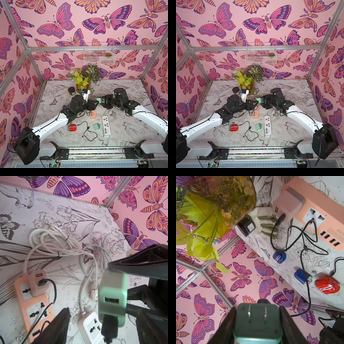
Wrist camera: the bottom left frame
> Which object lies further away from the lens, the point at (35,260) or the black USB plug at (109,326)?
The point at (35,260) is further.
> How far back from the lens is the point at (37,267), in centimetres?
It's 31.1cm away.
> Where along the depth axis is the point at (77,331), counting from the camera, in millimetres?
282mm, roughly.
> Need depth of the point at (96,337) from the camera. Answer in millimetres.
Roughly 266mm.
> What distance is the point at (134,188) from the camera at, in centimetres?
It's 56.8cm away.
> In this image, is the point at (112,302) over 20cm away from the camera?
no
